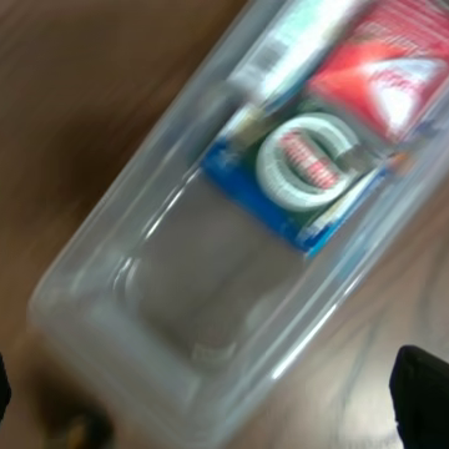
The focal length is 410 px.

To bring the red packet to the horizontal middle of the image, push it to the left.
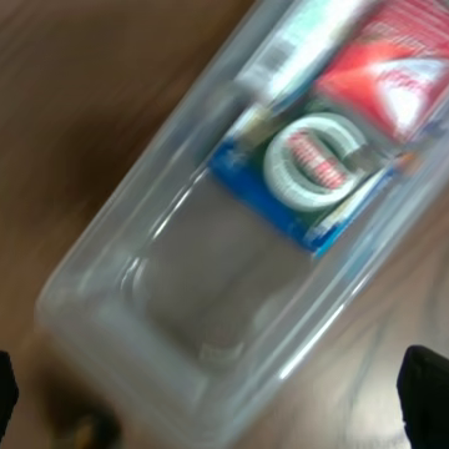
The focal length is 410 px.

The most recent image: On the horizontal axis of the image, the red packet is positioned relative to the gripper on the right.
